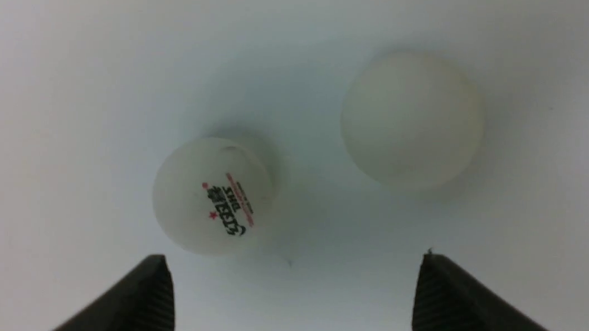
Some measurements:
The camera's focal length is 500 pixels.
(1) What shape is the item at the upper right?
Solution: Round, like a ball
(2) Please report the distance between the lens and the point at (4, 243). Report lengths in meters. Digits only.
Solution: 0.260
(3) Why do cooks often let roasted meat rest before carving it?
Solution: Resting helps the meat hold on to its juices when it is cut.
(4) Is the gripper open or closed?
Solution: The gripper is open, with a wide gap between its two dark fingers.
(5) Tell me how far into the scene the plain ball at (412, 120) sits, measured from the camera. Report lengths in meters. Digits only.
Solution: 0.193
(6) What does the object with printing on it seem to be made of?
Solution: Light plastic
